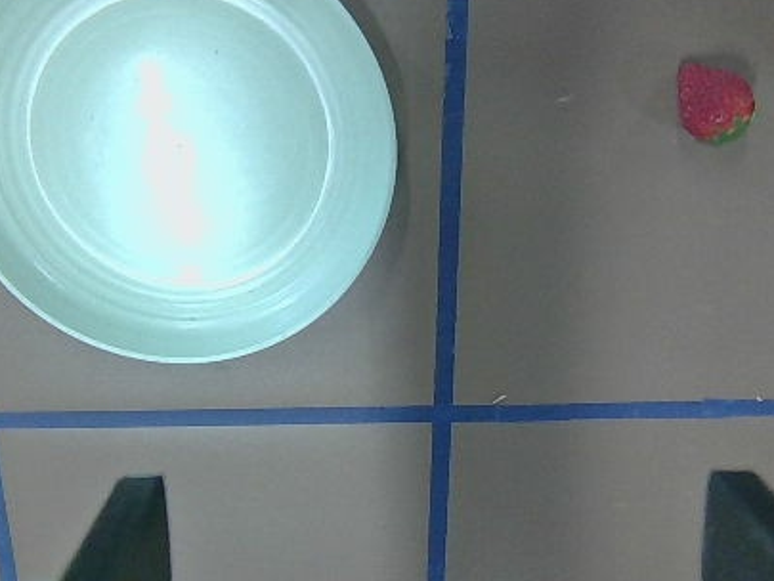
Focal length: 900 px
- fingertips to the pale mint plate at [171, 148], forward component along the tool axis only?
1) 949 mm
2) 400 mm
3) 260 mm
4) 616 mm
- 3) 260 mm
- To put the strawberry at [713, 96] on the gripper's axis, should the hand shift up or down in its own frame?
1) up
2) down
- 1) up
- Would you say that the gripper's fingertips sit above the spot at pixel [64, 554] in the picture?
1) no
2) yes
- 2) yes
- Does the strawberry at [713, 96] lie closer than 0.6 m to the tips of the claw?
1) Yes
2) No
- 1) Yes
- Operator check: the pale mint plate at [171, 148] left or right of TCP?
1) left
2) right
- 1) left
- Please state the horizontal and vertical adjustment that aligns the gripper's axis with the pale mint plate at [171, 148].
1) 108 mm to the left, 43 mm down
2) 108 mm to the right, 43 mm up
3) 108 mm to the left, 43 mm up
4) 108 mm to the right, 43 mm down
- 3) 108 mm to the left, 43 mm up
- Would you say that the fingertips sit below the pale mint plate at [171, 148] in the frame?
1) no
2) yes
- 2) yes
